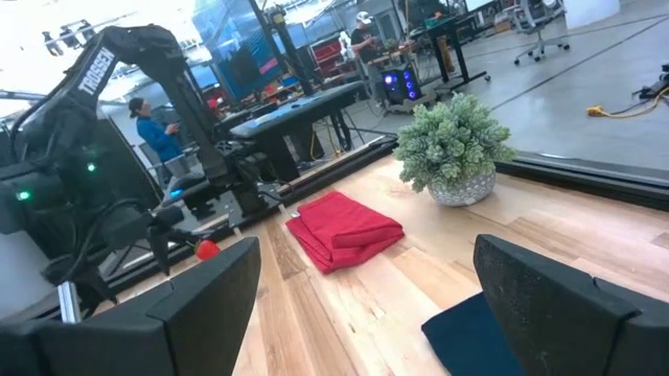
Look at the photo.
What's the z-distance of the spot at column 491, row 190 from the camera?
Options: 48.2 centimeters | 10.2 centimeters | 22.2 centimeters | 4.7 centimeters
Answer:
48.2 centimeters
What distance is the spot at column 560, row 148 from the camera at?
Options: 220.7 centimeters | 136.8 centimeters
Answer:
220.7 centimeters
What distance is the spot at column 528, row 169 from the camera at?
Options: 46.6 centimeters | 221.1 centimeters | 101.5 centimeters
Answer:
46.6 centimeters
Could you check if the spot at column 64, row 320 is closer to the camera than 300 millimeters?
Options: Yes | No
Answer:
No
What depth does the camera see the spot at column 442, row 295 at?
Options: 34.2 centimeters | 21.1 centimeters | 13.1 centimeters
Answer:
34.2 centimeters
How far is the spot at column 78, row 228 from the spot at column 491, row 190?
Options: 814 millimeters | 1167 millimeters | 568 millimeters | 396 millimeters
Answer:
568 millimeters
